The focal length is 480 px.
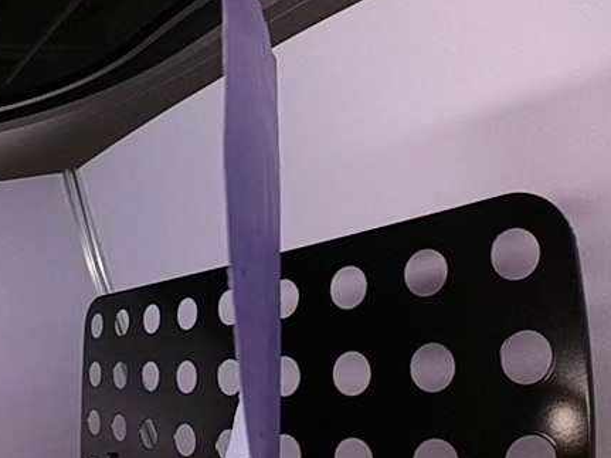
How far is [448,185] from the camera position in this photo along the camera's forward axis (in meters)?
0.515

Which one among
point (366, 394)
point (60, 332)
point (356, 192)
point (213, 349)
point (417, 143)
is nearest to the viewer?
point (366, 394)

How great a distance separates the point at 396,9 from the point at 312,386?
44.1cm

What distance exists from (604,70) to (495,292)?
0.368 metres

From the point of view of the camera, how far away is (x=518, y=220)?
19.5 cm

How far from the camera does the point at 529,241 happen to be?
0.189 m

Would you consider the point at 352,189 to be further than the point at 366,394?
Yes

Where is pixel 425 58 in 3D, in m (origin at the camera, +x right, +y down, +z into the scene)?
(0.137, -0.188, 0.505)

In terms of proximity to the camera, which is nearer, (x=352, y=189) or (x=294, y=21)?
(x=352, y=189)

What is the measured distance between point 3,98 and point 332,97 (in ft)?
9.296

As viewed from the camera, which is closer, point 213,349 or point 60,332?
point 213,349

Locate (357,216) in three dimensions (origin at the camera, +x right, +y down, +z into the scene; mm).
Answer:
(64, -15, 584)

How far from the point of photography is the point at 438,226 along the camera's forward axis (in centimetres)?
21.8

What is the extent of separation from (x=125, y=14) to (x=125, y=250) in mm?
2452

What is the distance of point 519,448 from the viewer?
0.171 meters

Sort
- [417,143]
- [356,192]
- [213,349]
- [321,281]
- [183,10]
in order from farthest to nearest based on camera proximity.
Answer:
[183,10] > [356,192] > [417,143] > [213,349] > [321,281]

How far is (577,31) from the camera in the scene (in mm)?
420

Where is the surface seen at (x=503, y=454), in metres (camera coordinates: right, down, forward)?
(0.084, 0.092, 0.174)

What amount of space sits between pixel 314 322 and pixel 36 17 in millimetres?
3065

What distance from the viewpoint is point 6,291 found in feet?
2.433

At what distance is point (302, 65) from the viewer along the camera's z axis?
23.11 inches

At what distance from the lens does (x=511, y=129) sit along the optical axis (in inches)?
18.42

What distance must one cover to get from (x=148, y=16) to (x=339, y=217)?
2.578 m
